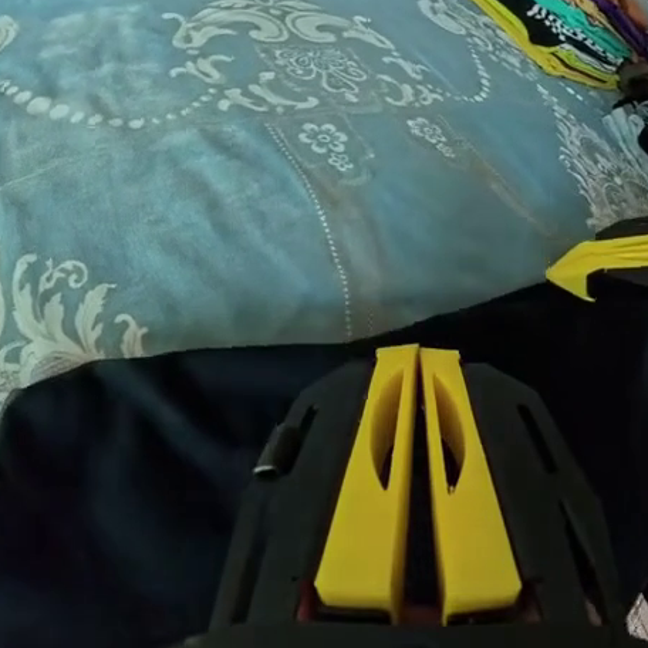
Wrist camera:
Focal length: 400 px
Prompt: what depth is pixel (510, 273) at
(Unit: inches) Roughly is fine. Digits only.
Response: 15

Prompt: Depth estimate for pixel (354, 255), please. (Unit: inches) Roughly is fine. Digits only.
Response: 13

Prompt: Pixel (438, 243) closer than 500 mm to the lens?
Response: Yes

